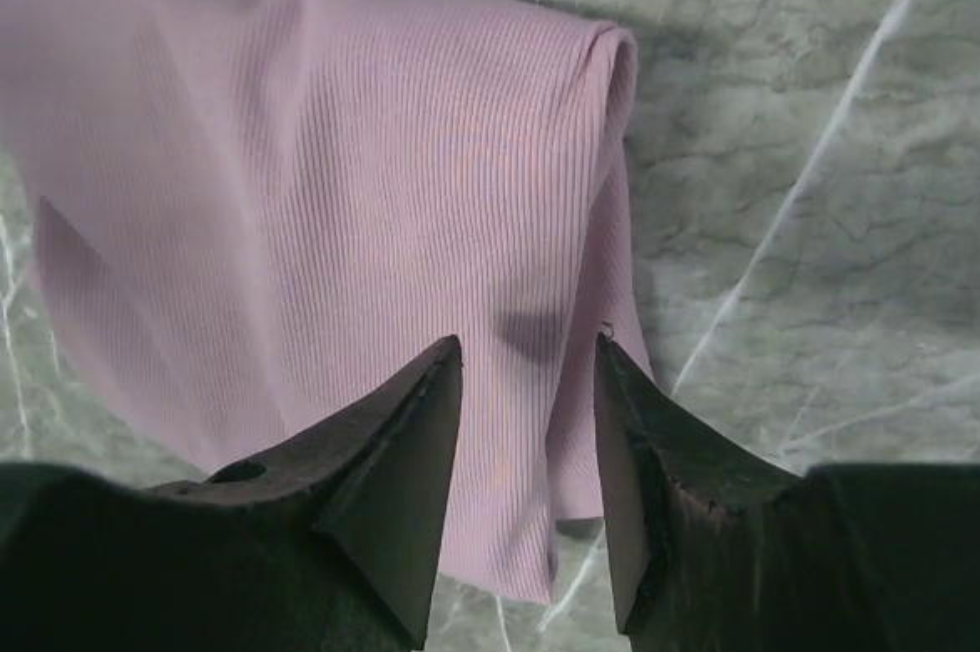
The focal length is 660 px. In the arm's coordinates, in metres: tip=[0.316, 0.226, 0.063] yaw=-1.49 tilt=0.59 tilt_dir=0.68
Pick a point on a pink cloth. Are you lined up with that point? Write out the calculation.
Pink cloth: pixel (295, 183)
Where the gripper would land: (543, 332)
Error right in the picture ≈ -0.063 m
Error up in the picture ≈ 0.032 m
Picture right, in the arm's axes = (cos(yaw), sin(yaw)) = (cos(-1.49), sin(-1.49)) = (0.081, -0.997)
Picture up, in the arm's axes = (-sin(yaw), cos(yaw)) = (0.997, 0.081)
Move = error right × picture right + error up × picture up = -0.063 × (0.081, -0.997) + 0.032 × (0.997, 0.081) = (0.027, 0.065) m
Target = tip + move = (0.316, 0.226) + (0.027, 0.065) = (0.343, 0.291) m
Distance to move = √(0.027² + 0.065²) = 0.070 m
Lined up (within 0.02 m)? 0.070 ≥ 0.02, so no
